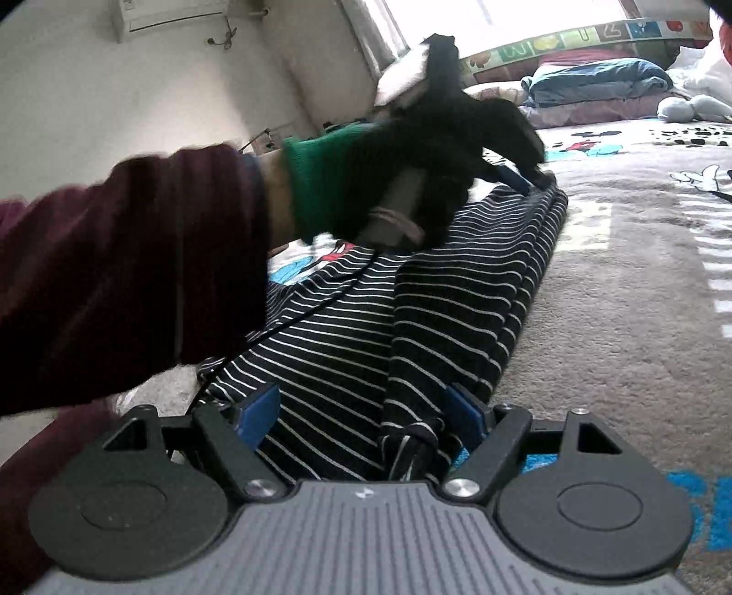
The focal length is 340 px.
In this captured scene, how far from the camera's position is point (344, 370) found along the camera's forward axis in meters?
0.21

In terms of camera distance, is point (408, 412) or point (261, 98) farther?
point (261, 98)

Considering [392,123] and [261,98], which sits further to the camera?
[261,98]

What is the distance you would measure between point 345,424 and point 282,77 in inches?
102.98

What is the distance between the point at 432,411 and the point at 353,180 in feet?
0.50

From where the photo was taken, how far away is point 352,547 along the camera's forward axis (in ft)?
0.14

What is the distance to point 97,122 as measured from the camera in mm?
1279

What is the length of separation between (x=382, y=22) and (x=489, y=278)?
197.2 centimetres

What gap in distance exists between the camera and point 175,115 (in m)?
1.60

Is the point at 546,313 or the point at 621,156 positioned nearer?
the point at 546,313

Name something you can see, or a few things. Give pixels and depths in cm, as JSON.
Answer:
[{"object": "grey cartoon-print plush bedspread", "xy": [631, 320], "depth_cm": 15.2}, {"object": "dark navy white-striped knit garment", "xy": [457, 302], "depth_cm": 19.5}]

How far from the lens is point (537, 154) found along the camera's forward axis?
0.24 meters

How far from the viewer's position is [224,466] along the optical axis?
62 millimetres

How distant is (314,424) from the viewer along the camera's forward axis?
17.9 centimetres

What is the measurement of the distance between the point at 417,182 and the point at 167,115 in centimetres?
210.5

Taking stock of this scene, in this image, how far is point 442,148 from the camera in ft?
0.72

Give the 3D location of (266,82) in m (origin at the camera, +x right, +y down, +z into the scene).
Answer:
(-0.672, -1.600, 1.962)

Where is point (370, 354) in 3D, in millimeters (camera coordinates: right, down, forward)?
(5, 28, 210)
